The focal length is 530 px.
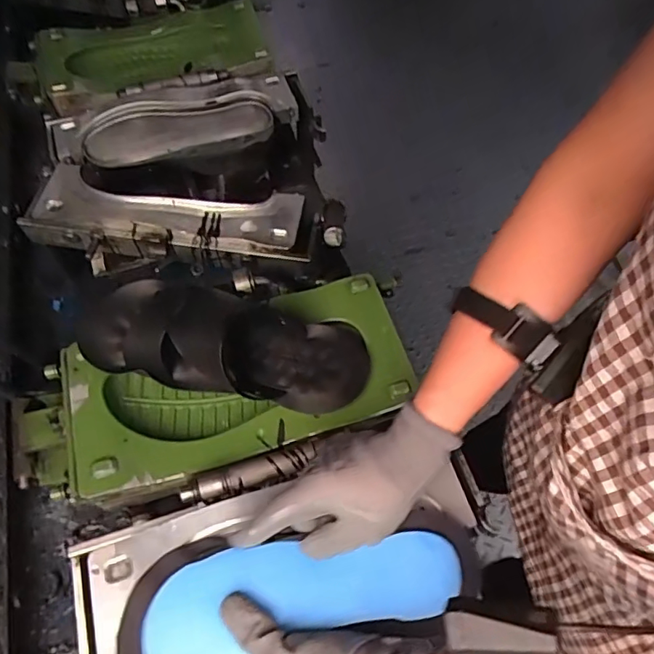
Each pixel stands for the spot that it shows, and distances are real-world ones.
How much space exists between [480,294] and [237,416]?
0.989ft

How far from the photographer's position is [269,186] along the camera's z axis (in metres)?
0.915

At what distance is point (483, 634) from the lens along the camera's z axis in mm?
322

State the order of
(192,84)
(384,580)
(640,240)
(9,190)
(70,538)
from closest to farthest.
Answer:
(640,240) → (384,580) → (70,538) → (192,84) → (9,190)

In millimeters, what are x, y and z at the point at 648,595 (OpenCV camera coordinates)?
(239, 199, 377)

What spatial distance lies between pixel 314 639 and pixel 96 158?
645 millimetres

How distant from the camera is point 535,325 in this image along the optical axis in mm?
386

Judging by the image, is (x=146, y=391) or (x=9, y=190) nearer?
(x=146, y=391)

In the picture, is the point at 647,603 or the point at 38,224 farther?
the point at 38,224

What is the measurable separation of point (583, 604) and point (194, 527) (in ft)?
1.266

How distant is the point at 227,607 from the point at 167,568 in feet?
0.208

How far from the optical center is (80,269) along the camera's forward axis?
2.737ft

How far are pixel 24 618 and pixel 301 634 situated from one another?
0.370 meters

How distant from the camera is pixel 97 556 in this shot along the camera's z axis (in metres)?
0.466

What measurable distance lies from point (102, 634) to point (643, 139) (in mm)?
543

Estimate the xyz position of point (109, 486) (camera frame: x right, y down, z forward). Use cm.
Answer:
(-20.1, 14.8, 48.8)

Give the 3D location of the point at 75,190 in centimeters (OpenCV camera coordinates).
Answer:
(-33.9, -18.4, 72.7)

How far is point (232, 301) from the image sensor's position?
1.923 ft

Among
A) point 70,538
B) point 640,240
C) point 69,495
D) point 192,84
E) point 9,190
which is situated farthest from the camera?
point 9,190

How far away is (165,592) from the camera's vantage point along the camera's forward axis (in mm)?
423

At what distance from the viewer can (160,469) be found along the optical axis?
50.9cm

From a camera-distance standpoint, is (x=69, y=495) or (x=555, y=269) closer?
(x=555, y=269)

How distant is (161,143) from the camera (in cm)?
73.2
